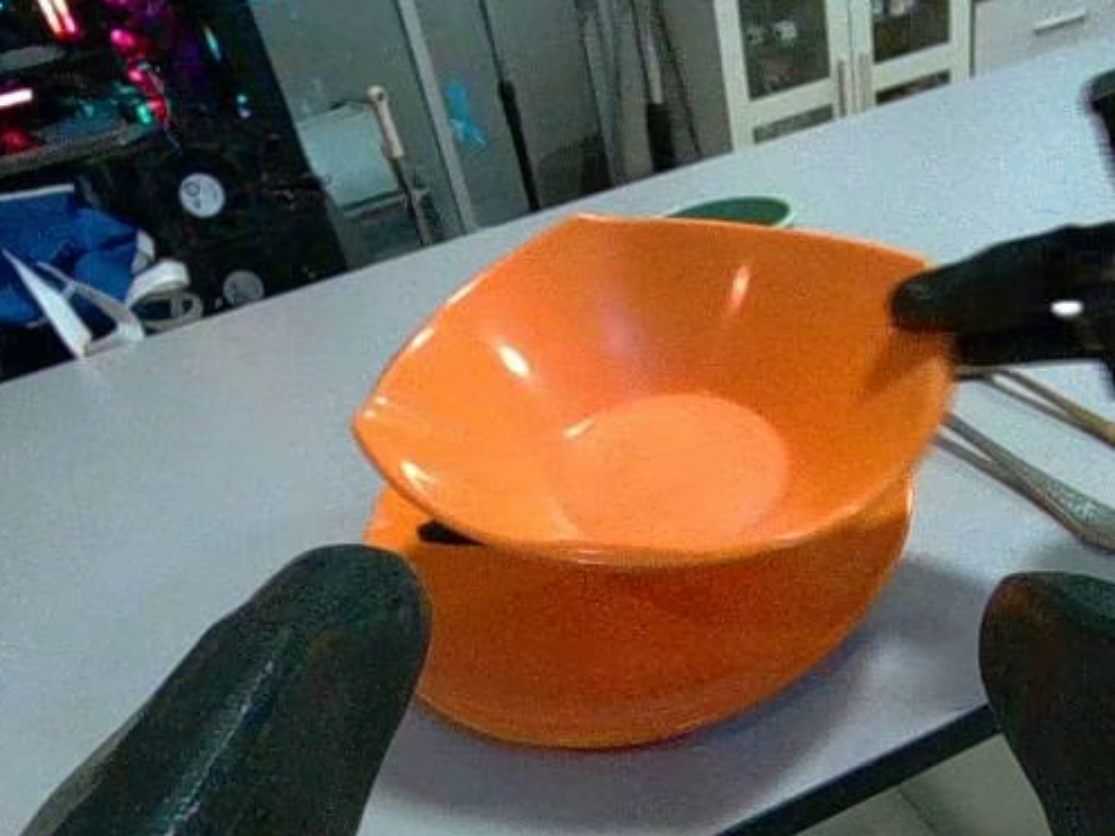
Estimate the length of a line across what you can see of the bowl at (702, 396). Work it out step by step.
True size ≈ 18.2 cm
Endpoints: (380, 378), (941, 410)
Size in the image = √((941 - 380)² + (410 - 378)²) = 562 px
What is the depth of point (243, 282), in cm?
105.2
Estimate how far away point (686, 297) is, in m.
0.356
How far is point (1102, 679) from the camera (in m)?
0.080
